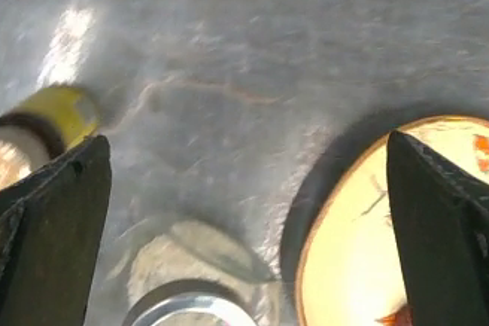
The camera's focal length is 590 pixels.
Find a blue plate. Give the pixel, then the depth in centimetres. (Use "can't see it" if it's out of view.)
can't see it
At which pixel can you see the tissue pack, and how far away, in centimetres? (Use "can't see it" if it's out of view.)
can't see it
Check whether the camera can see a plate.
Yes
